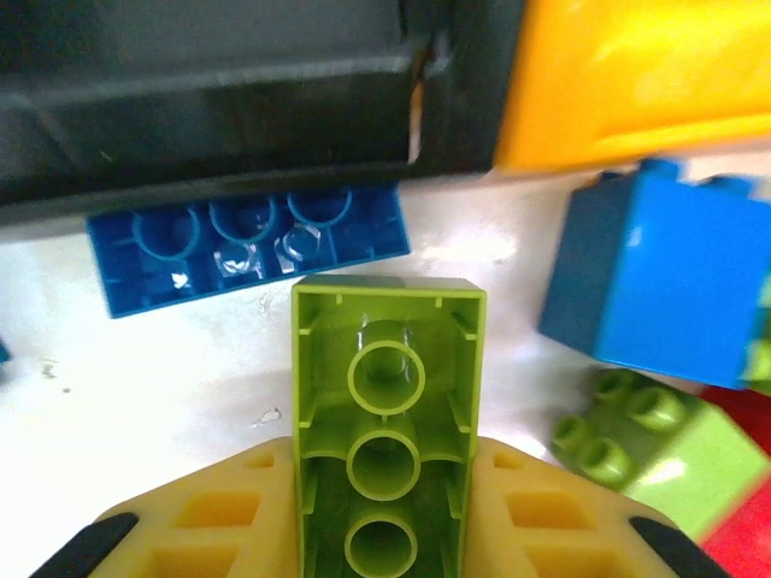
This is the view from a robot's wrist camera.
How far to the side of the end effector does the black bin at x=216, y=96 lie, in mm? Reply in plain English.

In the left-right direction, the black bin at x=216, y=96 is displaced from the claw by 27 mm to the left.

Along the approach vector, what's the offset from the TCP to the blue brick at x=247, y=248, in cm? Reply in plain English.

The fingertips would draw even with the blue brick at x=247, y=248 after a forward move of 2.8 cm.

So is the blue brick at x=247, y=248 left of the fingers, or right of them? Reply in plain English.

The lateral correction needed for the blue brick at x=247, y=248 is to the left.

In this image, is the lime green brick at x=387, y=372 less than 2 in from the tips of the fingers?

Yes.

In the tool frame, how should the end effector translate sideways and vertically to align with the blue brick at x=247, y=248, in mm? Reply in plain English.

The in-plane displacement from the gripper axis to the blue brick at x=247, y=248 amounts to 30 mm to the left and 35 mm up.

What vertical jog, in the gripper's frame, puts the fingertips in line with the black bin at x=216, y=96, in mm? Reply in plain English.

The up/down move of the end effector in its own frame that lines it up with the black bin at x=216, y=96 is 67 mm up.

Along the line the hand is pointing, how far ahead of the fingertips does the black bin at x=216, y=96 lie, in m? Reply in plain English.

The axial distance from the jaws to the black bin at x=216, y=96 is 0.012 m.

